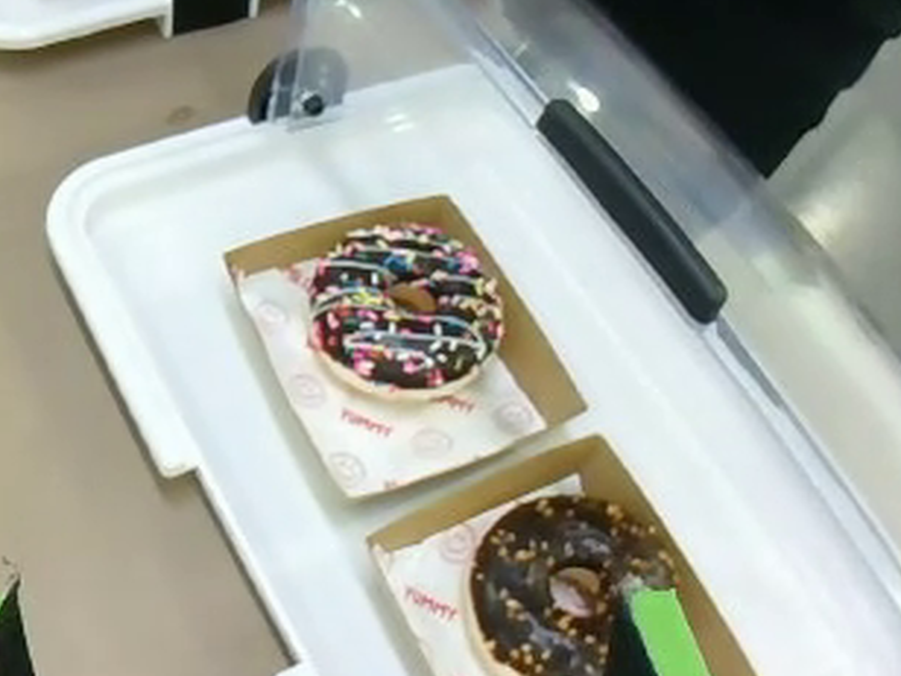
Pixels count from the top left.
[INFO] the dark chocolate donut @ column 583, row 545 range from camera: 0.441 metres
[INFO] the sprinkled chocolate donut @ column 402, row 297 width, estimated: 0.091 metres
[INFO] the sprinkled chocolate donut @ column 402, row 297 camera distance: 0.498 metres
